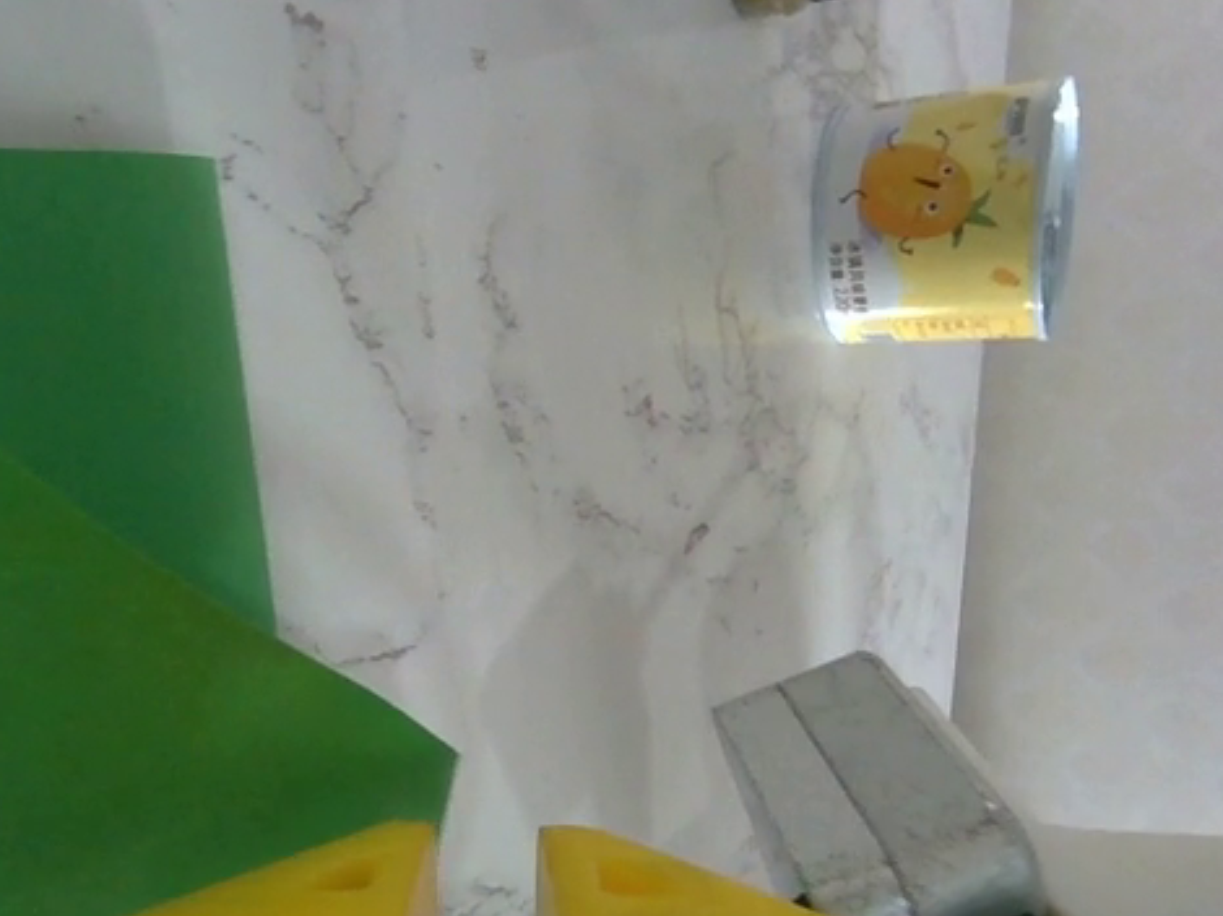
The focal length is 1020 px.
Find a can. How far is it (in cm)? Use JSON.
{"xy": [940, 193], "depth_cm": 28.3}
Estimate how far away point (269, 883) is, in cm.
7.6
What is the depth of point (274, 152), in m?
0.126
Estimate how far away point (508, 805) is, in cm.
18.7
